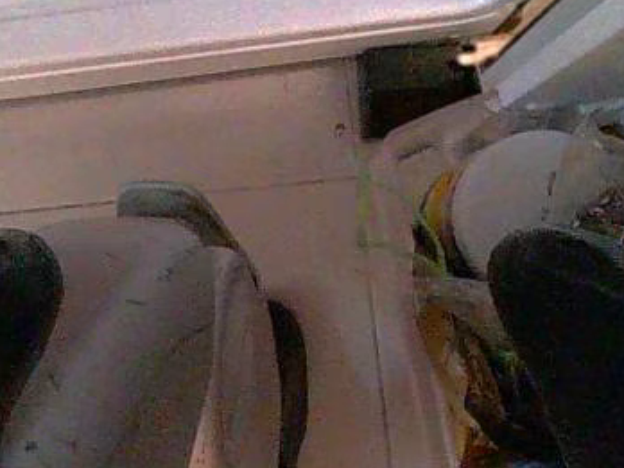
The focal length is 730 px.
[request] If I'm looking through this camera, how far away is the point at <615, 121>?
[reply] 41.0cm
[request] If I'm looking through this camera, how far away is the point at <474, 443>?
[reply] 52.3cm
[request] If I'm looking through this camera, how far away is the point at <22, 377>?
[reply] 9.6cm
